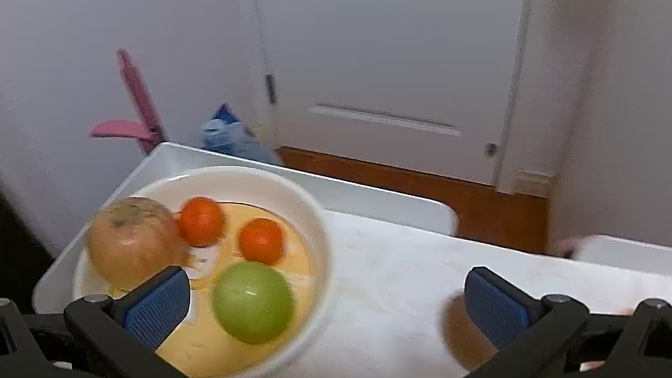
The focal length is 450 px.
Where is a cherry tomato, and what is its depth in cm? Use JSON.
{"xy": [262, 239], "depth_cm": 32.9}
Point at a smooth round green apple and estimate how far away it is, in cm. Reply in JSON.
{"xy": [252, 296], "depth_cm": 26.6}
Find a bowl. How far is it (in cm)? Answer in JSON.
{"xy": [272, 192], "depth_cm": 37.2}
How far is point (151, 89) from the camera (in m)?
1.041
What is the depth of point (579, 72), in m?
1.050
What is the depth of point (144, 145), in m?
0.594
